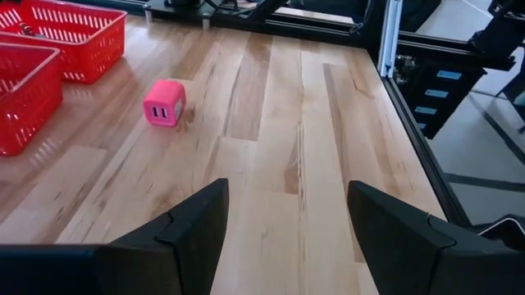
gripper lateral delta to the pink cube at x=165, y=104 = left: 11.2 cm
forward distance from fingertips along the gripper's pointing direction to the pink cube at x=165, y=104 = 17.4 cm
